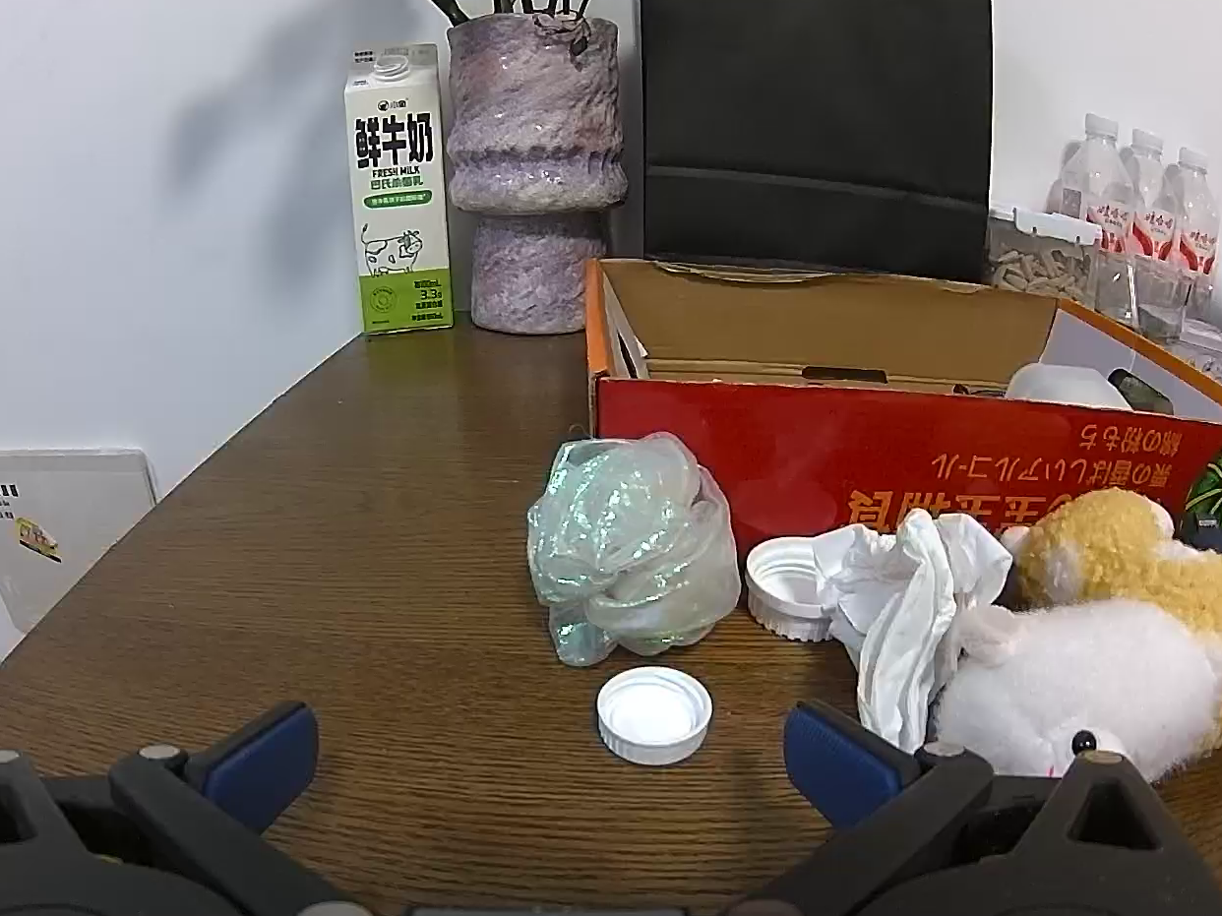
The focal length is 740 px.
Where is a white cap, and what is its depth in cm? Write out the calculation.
Position in the image: (654, 714)
Endpoints: (596, 716), (712, 716)
Size in pixels = 712 − 596 = 116 px
Physical size ≈ 3.1 cm
Depth = focal length × physical size ÷ size in pixels = 740 × 3.1 ÷ 116 = 19.8 cm
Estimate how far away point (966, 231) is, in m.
0.447
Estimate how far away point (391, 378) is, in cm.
47.0
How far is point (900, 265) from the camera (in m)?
0.474
